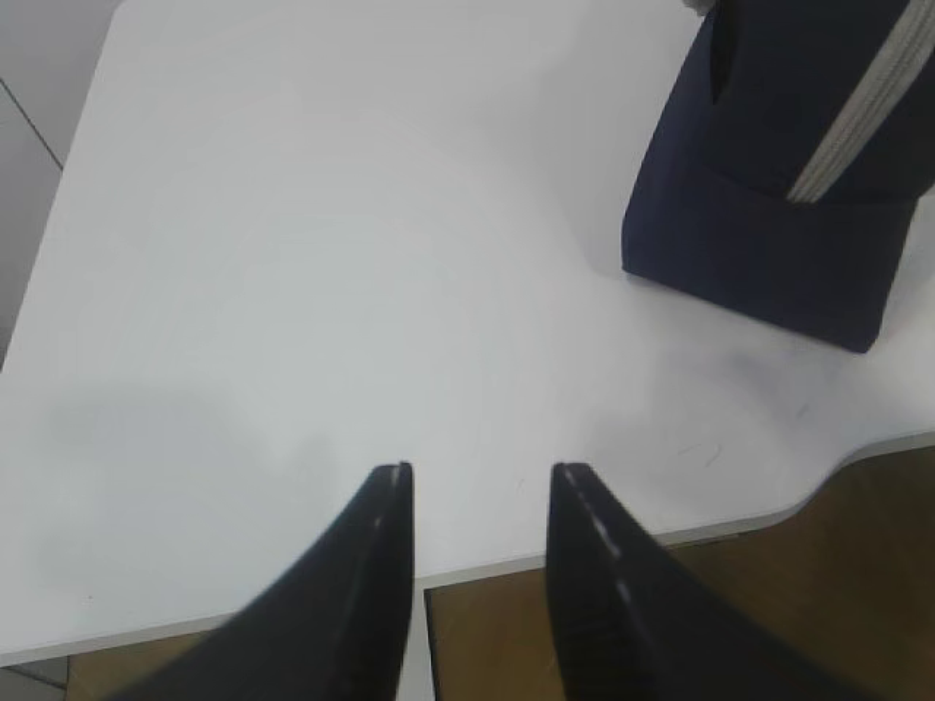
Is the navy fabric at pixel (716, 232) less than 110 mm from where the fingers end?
No
